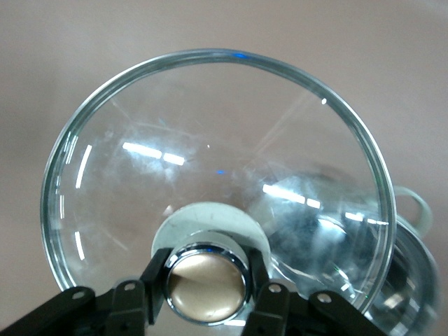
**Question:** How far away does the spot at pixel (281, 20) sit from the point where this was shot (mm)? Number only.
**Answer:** 389

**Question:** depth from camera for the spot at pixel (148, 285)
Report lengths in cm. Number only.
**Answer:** 12.1

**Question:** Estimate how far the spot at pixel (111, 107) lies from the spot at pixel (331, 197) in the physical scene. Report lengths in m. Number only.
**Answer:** 0.190

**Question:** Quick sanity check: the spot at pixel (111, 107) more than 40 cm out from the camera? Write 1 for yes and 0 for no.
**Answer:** 0

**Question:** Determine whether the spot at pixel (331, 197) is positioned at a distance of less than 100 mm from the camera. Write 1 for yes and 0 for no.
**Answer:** 0

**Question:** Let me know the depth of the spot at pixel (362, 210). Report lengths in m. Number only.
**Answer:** 0.198

